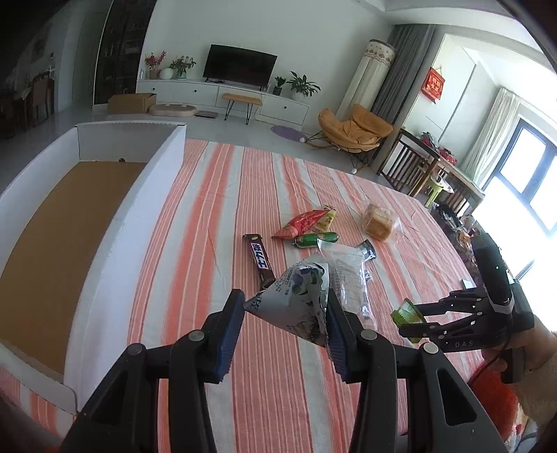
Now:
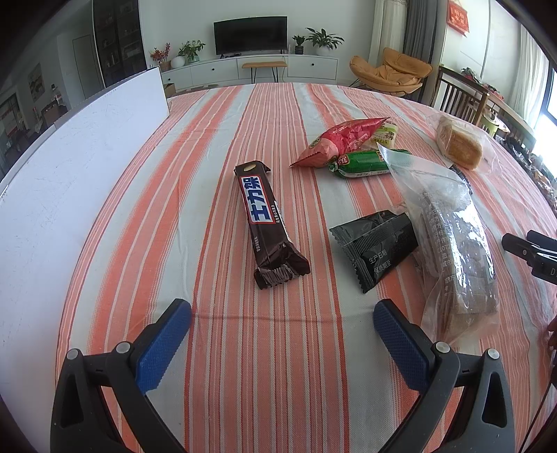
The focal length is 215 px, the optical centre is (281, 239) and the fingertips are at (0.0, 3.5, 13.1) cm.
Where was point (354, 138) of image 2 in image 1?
[307, 224]
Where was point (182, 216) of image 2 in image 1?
[217, 258]
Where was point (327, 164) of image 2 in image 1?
[291, 240]
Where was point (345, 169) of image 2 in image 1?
[300, 243]
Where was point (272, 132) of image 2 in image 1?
[259, 207]
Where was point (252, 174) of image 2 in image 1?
[256, 242]
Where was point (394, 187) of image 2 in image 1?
[322, 257]
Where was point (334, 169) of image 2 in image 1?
[294, 243]
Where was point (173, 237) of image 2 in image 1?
[215, 268]
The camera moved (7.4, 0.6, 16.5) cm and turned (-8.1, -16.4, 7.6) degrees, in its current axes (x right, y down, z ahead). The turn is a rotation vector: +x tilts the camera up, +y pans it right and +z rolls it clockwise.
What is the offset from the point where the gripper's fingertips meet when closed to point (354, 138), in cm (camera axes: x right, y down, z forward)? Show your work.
In image 1: (307, 224)
Lens distortion: too large to triangulate
Depth ≈ 18.4 cm
Right of the camera ≈ 7.2 cm
Down from the camera ≈ -9.8 cm
From the fingertips = (right, down, depth) - fingertips = (7.2, -9.8, 18.4) - (0.0, 3.5, 13.1) = (7.2, -13.3, 5.3) cm
Would closing now pinch that exact spot? no
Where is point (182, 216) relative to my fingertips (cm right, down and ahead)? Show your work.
In image 1: (217, 258)
Lens distortion: small
Without the rotation = (217, 258) rotated by (8.1, 16.4, -7.6) degrees = (281, 231)
Parallax in x = 281 - 182 = 99 px
Pixels from centre = 281 - 281 = 0 px
Depth = (focal length · move right - pixels from centre · move ahead) / parallax = (215 · 7.4 - 0 · 16.5) / 99 = (1591 - 0) / 99 = 1591 / 99 = 16.1 cm
Right of the camera ≈ -8.1 cm
Down from the camera ≈ -1.8 cm
From the fingertips = (right, down, depth) - fingertips = (-8.1, -1.8, 16.1) - (0.0, 3.5, 13.1) = (-8.1, -5.3, 3.0) cm
Would closing now pinch that exact spot? no
